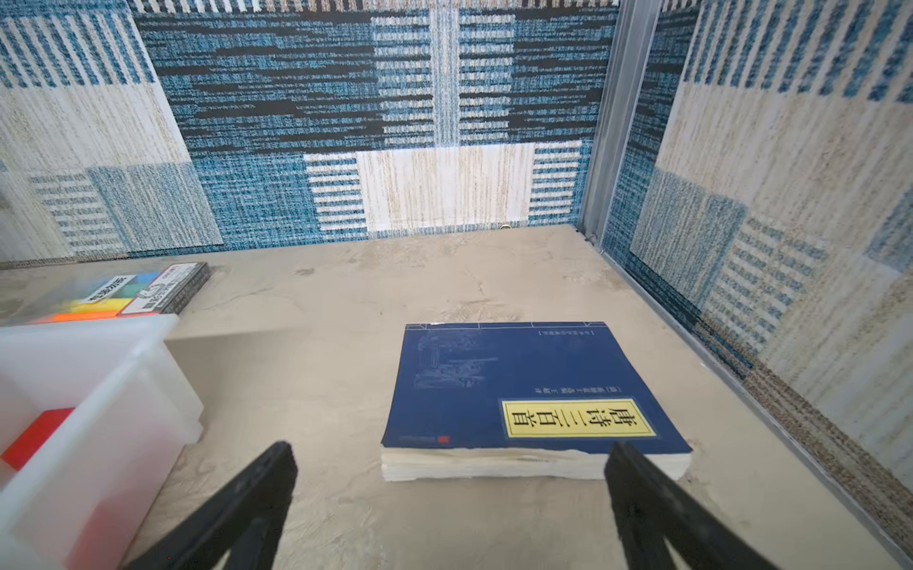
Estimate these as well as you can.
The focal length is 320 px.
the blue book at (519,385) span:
18.6 centimeters
